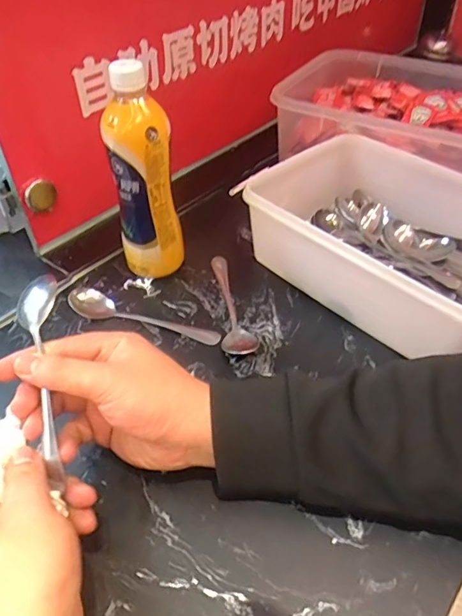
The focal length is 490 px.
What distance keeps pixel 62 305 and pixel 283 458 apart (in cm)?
31.3

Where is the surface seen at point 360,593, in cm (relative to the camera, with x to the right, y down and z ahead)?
(8.5, 18.9, 32.2)

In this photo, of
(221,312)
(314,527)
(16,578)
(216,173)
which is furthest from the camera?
(216,173)

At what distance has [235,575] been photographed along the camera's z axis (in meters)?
0.332

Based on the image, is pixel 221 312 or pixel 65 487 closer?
pixel 65 487

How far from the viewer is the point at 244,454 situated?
13.29 inches

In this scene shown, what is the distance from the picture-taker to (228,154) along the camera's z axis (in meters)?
0.808

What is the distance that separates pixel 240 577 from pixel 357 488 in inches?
3.92

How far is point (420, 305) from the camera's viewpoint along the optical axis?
40.5 cm

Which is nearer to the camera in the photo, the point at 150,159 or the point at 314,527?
the point at 314,527

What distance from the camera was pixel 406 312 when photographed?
16.61 inches

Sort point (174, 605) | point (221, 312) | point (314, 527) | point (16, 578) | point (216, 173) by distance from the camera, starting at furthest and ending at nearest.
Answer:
1. point (216, 173)
2. point (221, 312)
3. point (314, 527)
4. point (174, 605)
5. point (16, 578)

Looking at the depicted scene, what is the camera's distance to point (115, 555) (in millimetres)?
343

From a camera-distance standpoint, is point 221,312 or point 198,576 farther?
point 221,312

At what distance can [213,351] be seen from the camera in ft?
1.586

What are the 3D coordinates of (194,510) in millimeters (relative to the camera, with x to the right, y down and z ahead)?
(-27, 151, 364)

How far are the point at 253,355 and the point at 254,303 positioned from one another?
0.253 feet

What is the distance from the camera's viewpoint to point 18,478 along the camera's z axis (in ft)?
0.973

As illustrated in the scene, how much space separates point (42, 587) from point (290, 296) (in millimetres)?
370

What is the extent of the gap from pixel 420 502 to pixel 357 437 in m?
0.060

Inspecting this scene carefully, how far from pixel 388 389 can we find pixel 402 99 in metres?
0.569

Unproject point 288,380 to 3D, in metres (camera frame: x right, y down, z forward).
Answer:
(0.044, 0.055, 0.369)

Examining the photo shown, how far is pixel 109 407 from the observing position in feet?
1.072
